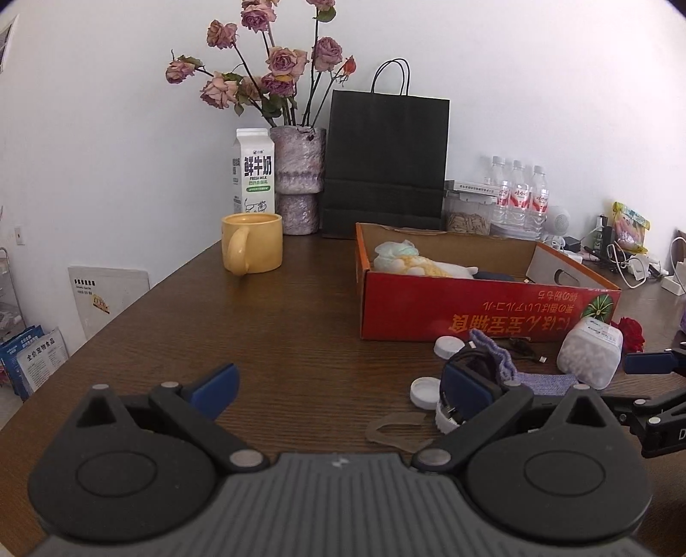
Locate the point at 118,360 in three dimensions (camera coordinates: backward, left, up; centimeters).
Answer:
(-24.0, 20.9, -7.0)

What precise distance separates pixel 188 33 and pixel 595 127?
1199 millimetres

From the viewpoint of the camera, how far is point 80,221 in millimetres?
815

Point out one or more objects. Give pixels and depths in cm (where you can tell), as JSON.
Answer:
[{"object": "red rose", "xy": [630, 332]}, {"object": "yellow mug", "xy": [251, 248], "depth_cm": 44.5}, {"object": "soft yellow-and-white toy", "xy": [422, 265], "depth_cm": 35.3}, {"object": "white plastic container", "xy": [591, 357], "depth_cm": 22.2}, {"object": "purple woven pouch", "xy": [540, 379], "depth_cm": 23.4}, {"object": "dark cable coil", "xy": [471, 364]}]

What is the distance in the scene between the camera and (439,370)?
10.54 inches

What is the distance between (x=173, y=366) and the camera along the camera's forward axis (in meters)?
0.247

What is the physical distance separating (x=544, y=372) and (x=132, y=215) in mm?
1038

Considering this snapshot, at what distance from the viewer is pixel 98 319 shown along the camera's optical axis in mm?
946

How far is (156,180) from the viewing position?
0.764 m

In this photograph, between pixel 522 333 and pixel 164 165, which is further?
pixel 164 165

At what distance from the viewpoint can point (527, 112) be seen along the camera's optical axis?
25.55 inches

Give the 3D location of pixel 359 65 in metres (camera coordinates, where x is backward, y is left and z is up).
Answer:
(-0.643, -0.043, 0.535)

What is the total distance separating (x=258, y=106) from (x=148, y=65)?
47.2 centimetres

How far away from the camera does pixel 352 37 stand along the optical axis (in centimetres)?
61.4

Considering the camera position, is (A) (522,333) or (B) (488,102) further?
(B) (488,102)

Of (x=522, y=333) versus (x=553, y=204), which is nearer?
(x=522, y=333)

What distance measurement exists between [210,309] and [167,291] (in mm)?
94

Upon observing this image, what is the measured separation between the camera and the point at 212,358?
0.872 feet
